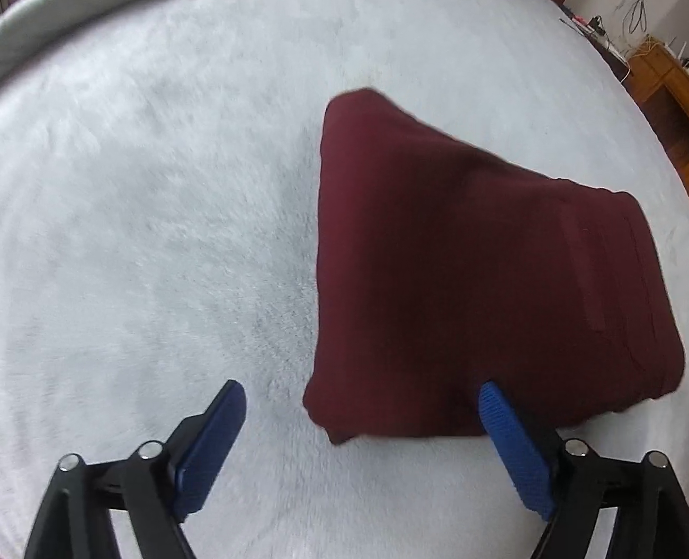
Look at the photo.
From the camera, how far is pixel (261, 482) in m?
0.136
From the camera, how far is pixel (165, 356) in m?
0.146
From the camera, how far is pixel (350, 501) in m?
0.141
